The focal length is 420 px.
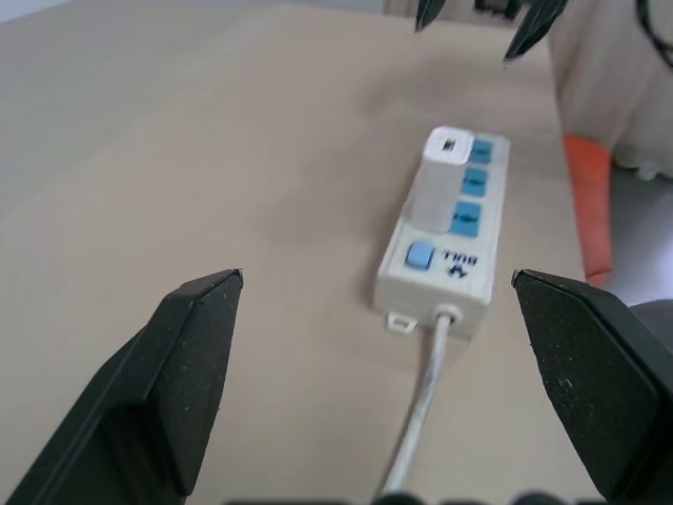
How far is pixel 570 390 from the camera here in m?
0.079

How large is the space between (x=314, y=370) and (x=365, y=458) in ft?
0.154

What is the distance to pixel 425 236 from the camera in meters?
0.227

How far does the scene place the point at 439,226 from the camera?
22.5 cm

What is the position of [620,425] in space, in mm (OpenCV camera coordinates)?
(45, 27, 65)

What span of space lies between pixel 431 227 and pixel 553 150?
21.6cm

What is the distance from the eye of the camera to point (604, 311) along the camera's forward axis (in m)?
0.071

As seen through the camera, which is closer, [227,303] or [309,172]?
[227,303]

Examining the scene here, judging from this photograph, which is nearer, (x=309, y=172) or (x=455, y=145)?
(x=455, y=145)

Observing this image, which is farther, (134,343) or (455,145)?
(455,145)

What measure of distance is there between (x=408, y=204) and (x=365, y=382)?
109 mm

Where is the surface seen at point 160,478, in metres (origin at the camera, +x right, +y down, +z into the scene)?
(-0.028, 0.036, 0.066)

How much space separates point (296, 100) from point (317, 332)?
0.288 meters

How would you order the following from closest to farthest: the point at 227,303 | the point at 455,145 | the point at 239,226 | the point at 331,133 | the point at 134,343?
the point at 134,343, the point at 227,303, the point at 455,145, the point at 239,226, the point at 331,133

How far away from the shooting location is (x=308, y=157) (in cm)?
34.5

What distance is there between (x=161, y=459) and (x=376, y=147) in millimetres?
326

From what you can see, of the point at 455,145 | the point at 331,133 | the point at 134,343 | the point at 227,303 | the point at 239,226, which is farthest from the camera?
the point at 331,133

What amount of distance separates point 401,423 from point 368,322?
2.25 inches

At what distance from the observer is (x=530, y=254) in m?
0.272

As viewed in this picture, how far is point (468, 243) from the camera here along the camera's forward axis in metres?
0.222

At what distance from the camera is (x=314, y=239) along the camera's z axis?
0.271 meters

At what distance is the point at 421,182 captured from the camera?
0.703 feet

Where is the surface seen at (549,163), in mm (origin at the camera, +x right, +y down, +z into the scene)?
(182, -78, 353)
